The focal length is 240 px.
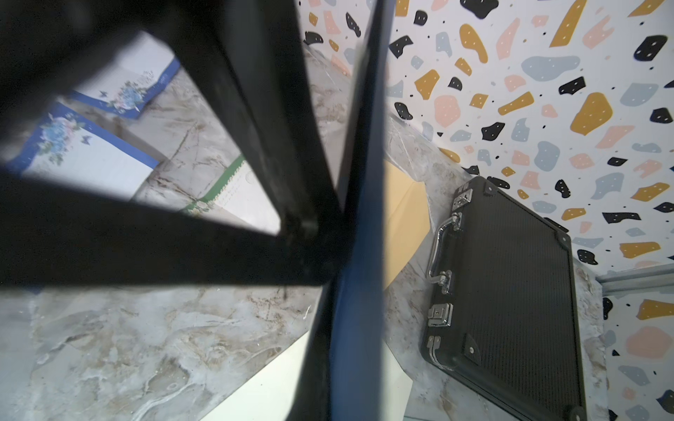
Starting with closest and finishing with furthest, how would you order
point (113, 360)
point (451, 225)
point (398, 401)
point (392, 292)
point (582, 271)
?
point (113, 360)
point (398, 401)
point (392, 292)
point (451, 225)
point (582, 271)

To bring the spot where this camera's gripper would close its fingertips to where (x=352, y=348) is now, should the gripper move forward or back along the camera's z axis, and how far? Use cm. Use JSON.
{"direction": "back", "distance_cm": 3.3}

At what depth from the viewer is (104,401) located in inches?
8.66

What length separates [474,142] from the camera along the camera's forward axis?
19.13 inches

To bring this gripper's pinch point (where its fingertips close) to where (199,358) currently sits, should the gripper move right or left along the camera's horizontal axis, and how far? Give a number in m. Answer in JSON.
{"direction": "left", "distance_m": 0.143}

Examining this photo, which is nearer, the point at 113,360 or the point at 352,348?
the point at 352,348

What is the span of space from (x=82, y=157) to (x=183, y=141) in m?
0.107

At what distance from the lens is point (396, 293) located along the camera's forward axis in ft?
1.141

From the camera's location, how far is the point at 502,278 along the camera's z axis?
337 mm

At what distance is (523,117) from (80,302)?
65.9 cm

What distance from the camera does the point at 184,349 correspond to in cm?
25.2

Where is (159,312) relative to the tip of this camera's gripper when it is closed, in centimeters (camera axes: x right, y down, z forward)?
(-18.9, 5.5, 16.2)

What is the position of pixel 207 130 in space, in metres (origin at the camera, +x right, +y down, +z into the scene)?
(-0.190, -0.112, 0.361)

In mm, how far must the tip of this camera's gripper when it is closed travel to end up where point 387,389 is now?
262

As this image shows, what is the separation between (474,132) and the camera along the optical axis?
472mm

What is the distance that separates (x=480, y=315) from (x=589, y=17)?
385 millimetres

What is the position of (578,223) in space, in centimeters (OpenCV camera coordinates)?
(49.8, 2.7, 47.7)

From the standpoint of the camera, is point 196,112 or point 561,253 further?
point 561,253

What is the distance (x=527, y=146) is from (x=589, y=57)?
0.141 m

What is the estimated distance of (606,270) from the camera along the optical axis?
502 millimetres

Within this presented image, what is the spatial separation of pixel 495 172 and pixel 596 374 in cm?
36.2

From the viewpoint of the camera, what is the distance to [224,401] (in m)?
0.244

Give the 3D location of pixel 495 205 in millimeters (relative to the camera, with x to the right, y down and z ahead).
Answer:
(271, -5, 393)

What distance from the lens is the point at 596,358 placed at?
0.410 metres

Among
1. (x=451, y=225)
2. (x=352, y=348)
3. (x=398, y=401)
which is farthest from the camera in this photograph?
(x=451, y=225)

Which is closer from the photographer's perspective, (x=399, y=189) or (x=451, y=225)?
(x=451, y=225)

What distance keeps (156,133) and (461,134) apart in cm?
54.2
